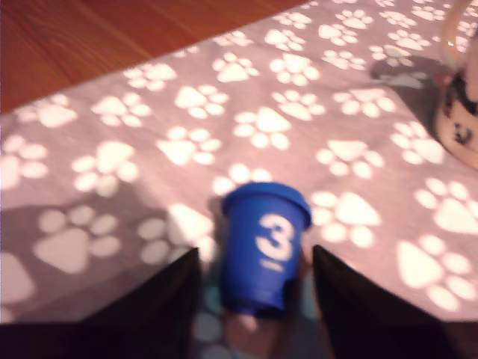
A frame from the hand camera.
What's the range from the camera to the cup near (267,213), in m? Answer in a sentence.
The distance between the lens and the cup near (267,213) is 0.119 m.
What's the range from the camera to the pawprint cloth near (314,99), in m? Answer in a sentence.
The distance between the lens and the pawprint cloth near (314,99) is 0.216 m.
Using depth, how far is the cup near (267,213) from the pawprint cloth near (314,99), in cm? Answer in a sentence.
Taking depth into account, the cup near (267,213) and the pawprint cloth near (314,99) are 12.3 cm apart.
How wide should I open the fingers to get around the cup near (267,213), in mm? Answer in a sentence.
Side to side, the width of the cup near (267,213) is about 27 mm.
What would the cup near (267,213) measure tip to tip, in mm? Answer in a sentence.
Based on the photo, the length of the cup near (267,213) is estimated at 47 mm.
